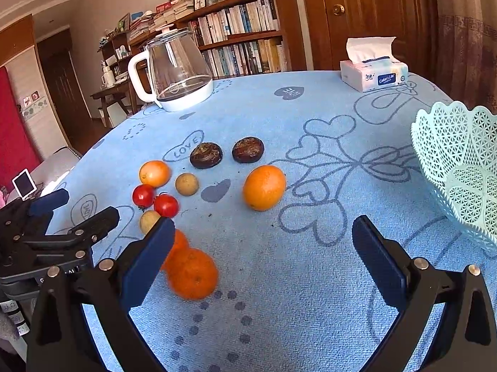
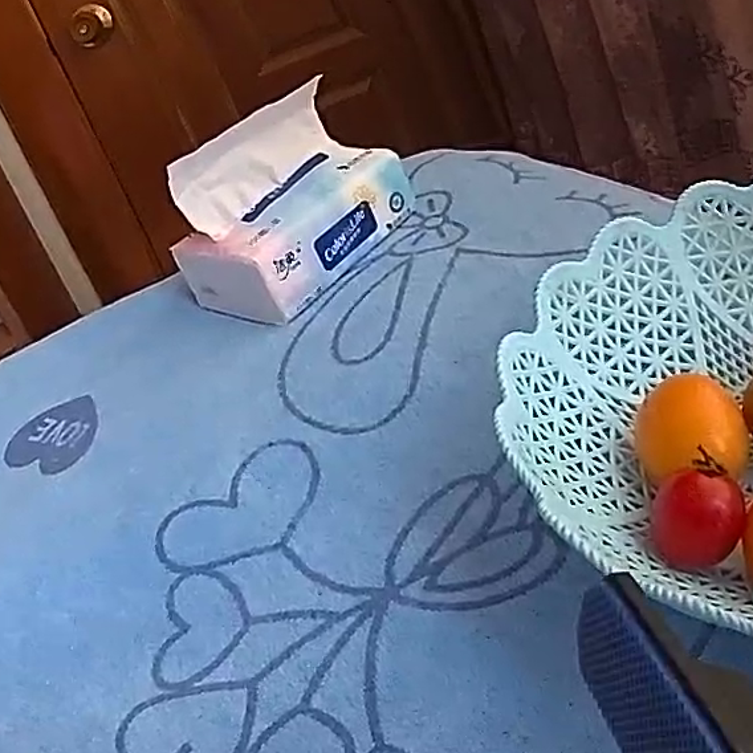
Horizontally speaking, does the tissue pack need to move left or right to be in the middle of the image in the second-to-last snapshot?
left
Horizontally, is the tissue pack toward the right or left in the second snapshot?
left
